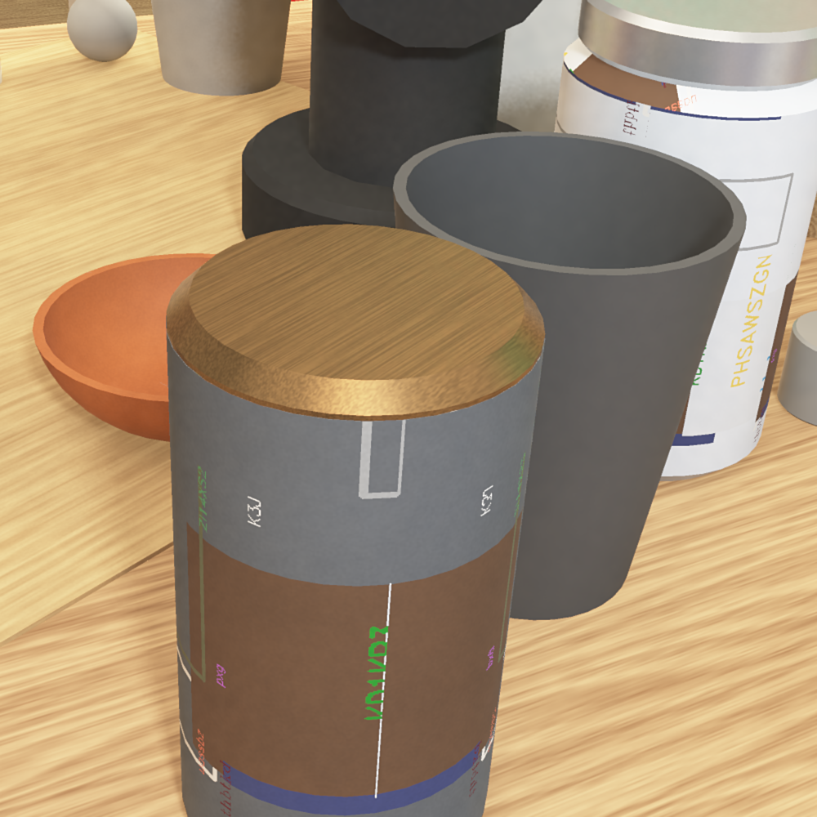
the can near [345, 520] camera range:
230 mm
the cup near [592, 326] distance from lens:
305 mm
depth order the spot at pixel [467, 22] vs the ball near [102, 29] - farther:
The ball near [102, 29]
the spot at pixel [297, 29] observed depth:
773 mm
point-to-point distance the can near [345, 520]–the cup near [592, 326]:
97 mm
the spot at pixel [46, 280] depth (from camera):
501 mm
